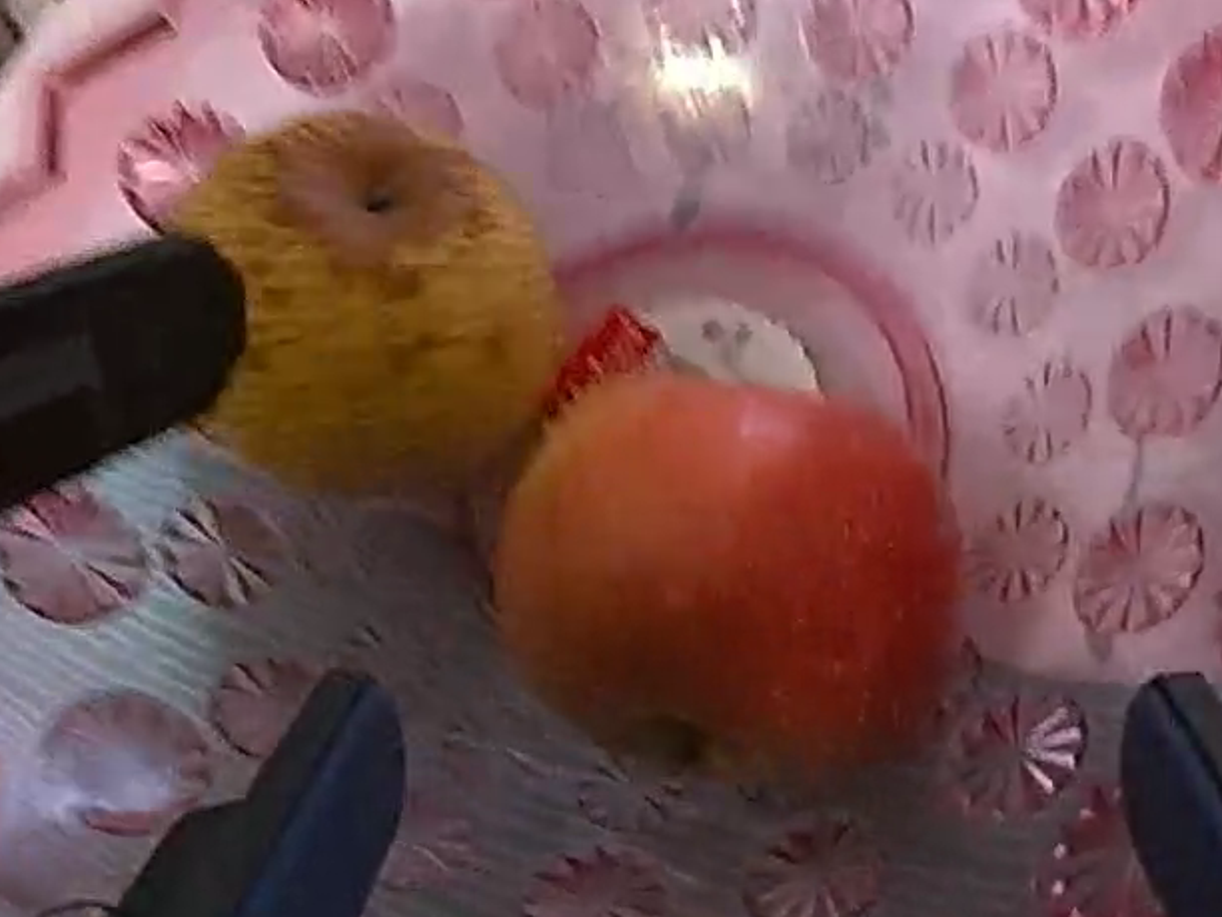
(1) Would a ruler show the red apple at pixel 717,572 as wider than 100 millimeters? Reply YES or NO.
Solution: NO
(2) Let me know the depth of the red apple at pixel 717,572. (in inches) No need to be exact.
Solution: approx. 6 inches
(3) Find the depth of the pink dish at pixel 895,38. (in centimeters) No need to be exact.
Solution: approx. 24 centimeters
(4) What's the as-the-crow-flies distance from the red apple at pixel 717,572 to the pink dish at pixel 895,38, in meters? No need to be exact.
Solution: approx. 0.13 meters
